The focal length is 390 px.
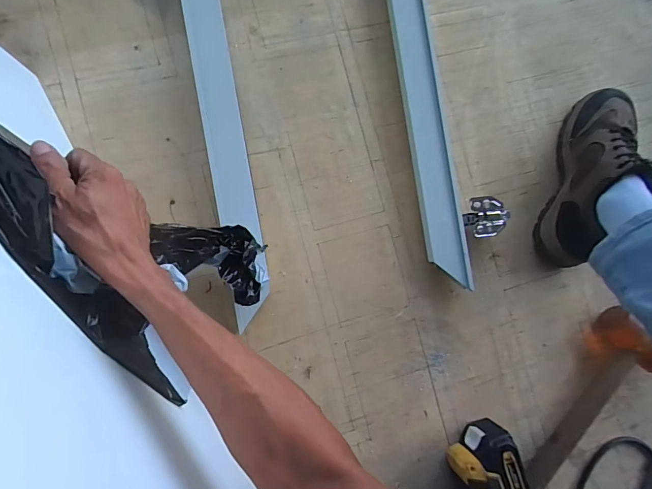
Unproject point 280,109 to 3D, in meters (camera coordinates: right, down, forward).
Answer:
(-0.062, -0.180, 0.520)

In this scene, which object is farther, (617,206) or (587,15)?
(587,15)

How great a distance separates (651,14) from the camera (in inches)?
24.73

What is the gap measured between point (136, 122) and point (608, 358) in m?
0.710

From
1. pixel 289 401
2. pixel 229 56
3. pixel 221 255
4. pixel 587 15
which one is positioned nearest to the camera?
pixel 289 401

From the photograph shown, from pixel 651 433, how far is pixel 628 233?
1.256ft

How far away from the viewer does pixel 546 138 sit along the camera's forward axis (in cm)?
59.5

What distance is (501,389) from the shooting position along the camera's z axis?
0.560m

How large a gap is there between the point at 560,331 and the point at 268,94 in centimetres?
52.5

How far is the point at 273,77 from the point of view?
0.521 m

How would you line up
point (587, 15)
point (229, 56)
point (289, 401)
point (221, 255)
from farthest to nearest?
point (587, 15), point (229, 56), point (221, 255), point (289, 401)

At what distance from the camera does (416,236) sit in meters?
0.548

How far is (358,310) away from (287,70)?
33.4cm

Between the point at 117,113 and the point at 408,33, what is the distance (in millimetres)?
394

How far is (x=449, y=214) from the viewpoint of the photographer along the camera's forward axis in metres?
0.523

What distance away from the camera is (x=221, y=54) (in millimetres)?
488

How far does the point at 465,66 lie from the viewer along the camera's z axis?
574mm

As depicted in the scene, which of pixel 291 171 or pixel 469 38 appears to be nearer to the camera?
pixel 291 171

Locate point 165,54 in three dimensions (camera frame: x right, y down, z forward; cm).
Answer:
(-20.6, -24.3, 49.2)

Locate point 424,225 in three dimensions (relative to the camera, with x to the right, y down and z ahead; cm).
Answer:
(13.0, -2.6, 53.1)

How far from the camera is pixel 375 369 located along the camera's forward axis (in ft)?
1.729

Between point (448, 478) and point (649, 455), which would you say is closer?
point (448, 478)
